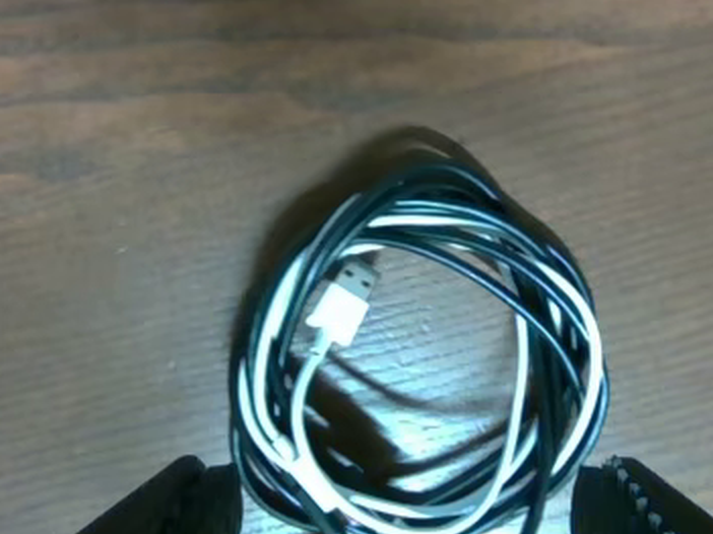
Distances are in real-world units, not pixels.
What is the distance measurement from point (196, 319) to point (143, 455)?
1.90 inches

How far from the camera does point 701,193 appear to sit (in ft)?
0.70

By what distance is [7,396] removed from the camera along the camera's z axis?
8.41 inches

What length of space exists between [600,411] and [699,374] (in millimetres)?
48

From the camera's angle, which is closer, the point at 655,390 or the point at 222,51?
the point at 222,51

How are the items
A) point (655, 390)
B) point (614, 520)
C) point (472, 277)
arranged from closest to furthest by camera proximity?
1. point (614, 520)
2. point (472, 277)
3. point (655, 390)

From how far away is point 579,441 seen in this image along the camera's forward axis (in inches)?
8.14

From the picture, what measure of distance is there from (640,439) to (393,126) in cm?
13.9

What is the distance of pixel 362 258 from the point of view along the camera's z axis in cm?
21.1

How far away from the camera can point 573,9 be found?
0.663ft

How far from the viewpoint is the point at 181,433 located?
21.8cm

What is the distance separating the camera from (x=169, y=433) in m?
0.22

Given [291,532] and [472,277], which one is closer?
[472,277]

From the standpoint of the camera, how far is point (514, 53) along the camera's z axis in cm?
20.3

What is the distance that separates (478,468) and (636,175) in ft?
0.36

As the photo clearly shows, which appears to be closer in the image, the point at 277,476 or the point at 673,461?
the point at 277,476

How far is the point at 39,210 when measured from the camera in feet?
0.67

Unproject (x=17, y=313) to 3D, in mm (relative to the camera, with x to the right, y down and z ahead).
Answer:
(-103, 14, 210)

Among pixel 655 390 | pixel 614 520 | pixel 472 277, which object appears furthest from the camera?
pixel 655 390

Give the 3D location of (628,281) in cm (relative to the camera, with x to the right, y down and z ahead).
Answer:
(9.2, 0.5, 21.6)

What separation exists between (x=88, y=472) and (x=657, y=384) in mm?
192

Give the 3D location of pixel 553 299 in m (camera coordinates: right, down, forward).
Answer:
(0.060, 0.010, 0.197)

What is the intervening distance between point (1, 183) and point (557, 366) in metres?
0.18
